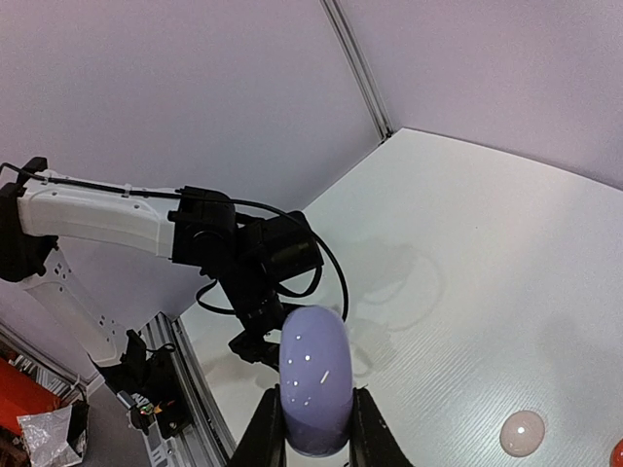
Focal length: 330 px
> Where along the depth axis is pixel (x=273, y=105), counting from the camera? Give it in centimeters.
67.2
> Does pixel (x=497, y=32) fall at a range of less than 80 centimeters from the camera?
Yes
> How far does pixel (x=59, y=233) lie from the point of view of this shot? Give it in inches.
11.2
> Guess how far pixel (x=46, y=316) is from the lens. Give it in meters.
0.540
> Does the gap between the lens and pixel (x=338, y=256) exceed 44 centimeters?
Yes
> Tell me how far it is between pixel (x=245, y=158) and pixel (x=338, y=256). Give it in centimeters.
29.2
